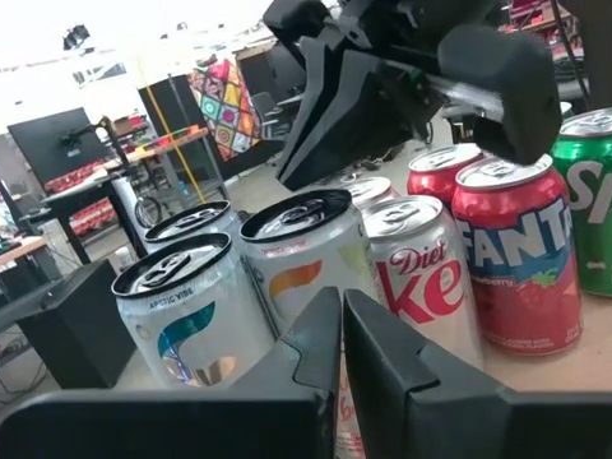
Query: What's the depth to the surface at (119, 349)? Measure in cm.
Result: Approximately 238.2 centimetres
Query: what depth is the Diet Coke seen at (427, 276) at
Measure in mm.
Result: Approximately 215 millimetres
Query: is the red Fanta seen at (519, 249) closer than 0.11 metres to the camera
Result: No
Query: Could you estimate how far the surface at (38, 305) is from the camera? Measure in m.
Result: Approximately 2.153 metres
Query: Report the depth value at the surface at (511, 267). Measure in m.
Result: Approximately 0.240 metres
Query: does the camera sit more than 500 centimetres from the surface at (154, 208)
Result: No
